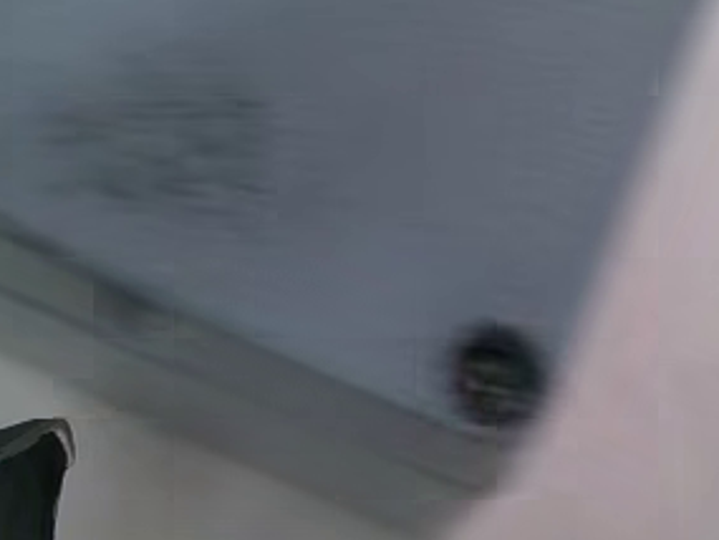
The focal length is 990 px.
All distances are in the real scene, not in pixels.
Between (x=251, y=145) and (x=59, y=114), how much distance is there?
0.017 m

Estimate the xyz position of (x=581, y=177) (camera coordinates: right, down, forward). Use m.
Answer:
(0.019, -0.008, 0.088)

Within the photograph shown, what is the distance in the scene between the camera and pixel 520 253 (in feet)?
0.278

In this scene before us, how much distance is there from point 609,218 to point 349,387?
0.088 ft

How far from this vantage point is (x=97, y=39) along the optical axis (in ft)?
0.293

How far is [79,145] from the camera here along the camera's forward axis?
85 millimetres

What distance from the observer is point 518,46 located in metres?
0.093

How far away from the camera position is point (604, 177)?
0.088 m

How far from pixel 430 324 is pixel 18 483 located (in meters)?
0.039

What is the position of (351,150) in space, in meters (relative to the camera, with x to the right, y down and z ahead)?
(-0.001, -0.010, 0.088)

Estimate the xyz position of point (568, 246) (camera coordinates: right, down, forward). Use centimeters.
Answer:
(1.8, -0.2, 8.5)

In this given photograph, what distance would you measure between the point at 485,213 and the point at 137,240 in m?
0.030

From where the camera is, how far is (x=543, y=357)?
0.080 m

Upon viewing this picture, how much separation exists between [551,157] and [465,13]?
0.016 metres

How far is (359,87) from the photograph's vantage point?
90mm

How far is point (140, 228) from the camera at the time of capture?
0.082 metres

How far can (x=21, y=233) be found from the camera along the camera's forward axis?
0.263 feet
